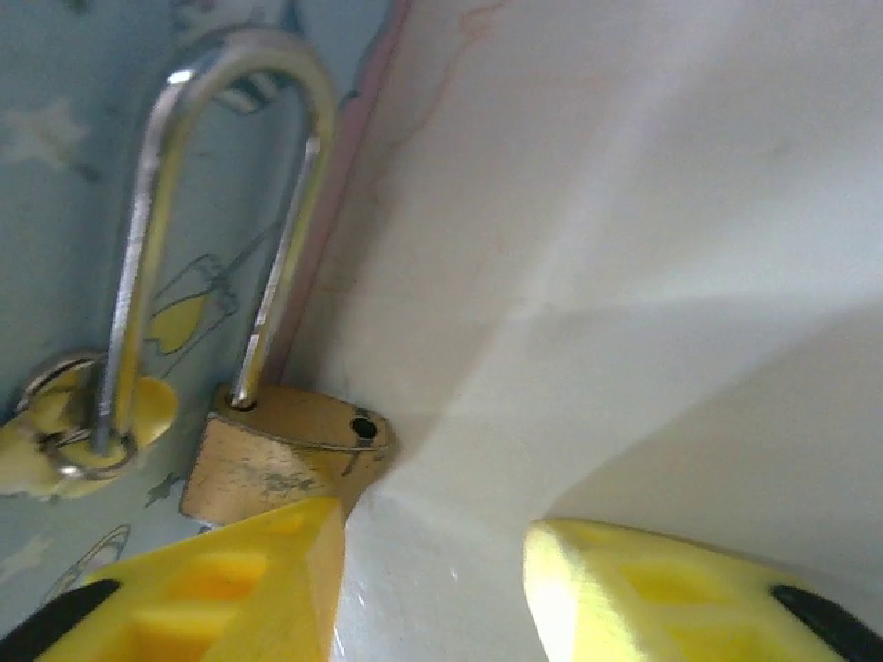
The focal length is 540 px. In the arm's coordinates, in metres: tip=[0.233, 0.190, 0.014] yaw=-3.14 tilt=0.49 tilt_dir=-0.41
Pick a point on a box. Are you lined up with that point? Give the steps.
Box: at (55, 166)
Where the gripper would land: (449, 521)
Error right in the picture ~ -0.021 m
Error up in the picture ~ 0.060 m
Picture right, in the arm's axes = (cos(yaw), sin(yaw)) = (cos(-3.14), sin(-3.14)) = (-1.000, -0.002)
Picture up, in the arm's axes = (-sin(yaw), cos(yaw)) = (0.002, -1.000)
Move = error right * picture right + error up * picture up = -0.021 * (-1.000, -0.002) + 0.060 * (0.002, -1.000) = (0.021, -0.060) m
Target = tip + move = (0.233, 0.190) + (0.021, -0.060) = (0.254, 0.130) m
Length of the move = sqrt(0.021**2 + (-0.060)**2) = 0.064 m
Lined up (within 0.02 m)? 0.064 >= 0.02, so no
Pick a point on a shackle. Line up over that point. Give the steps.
Shackle: at (221, 208)
Where the gripper would land: (449, 521)
Error right in the picture ~ -0.020 m
Error up in the picture ~ 0.055 m
Picture right, in the arm's axes = (cos(yaw), sin(yaw)) = (cos(-3.14), sin(-3.14)) = (-1.000, -0.002)
Picture up, in the arm's axes = (-sin(yaw), cos(yaw)) = (0.002, -1.000)
Move = error right * picture right + error up * picture up = -0.020 * (-1.000, -0.002) + 0.055 * (0.002, -1.000) = (0.020, -0.055) m
Target = tip + move = (0.233, 0.190) + (0.020, -0.055) = (0.253, 0.135) m
Length of the move = sqrt(0.020**2 + (-0.055)**2) = 0.059 m
Lined up before moving (within 0.02 m)? 0.059 >= 0.02, so no
